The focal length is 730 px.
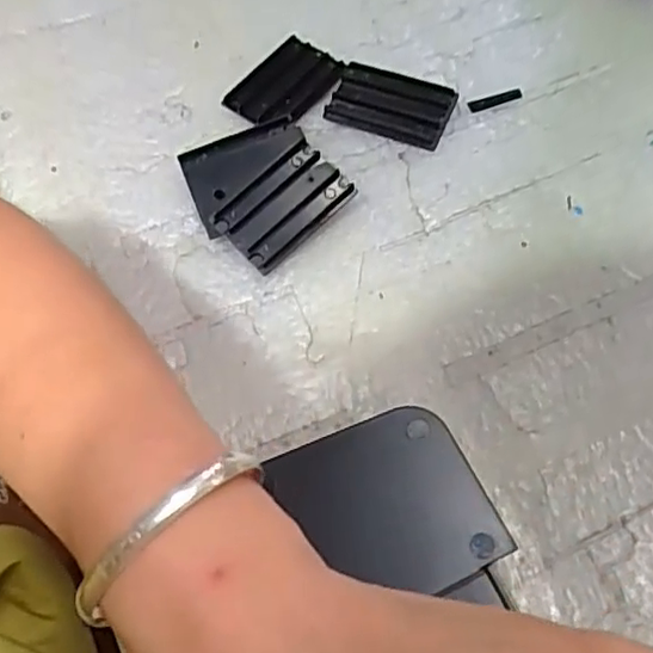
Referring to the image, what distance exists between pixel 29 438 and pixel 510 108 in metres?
0.26

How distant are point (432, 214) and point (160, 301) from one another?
0.404 feet

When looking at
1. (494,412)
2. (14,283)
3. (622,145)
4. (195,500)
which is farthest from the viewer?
(622,145)

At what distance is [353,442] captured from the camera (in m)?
0.25

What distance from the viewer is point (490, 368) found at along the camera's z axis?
0.935 feet

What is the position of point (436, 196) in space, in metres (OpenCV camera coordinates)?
(0.049, -0.058, 0.322)

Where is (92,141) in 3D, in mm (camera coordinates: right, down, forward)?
(-110, -87, 343)

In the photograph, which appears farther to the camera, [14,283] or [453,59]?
[453,59]

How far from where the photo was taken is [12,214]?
24.8cm

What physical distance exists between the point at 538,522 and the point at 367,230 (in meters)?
0.14

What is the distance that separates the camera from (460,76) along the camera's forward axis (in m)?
0.35

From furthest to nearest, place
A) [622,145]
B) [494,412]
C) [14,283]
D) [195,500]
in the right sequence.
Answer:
1. [622,145]
2. [494,412]
3. [14,283]
4. [195,500]

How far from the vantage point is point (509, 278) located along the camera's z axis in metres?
0.30

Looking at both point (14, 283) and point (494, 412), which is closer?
point (14, 283)

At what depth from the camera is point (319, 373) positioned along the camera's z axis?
0.943 ft

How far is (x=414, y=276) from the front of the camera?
0.30m

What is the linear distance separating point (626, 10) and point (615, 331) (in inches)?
7.24

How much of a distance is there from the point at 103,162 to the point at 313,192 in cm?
10.3

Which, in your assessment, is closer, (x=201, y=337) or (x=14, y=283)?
(x=14, y=283)

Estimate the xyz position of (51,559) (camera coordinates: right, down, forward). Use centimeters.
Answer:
(-12.2, 10.3, 32.3)

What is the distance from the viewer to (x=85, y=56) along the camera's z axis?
369 millimetres

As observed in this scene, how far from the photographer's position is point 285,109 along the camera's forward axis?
0.34 metres

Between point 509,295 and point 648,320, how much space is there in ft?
0.18
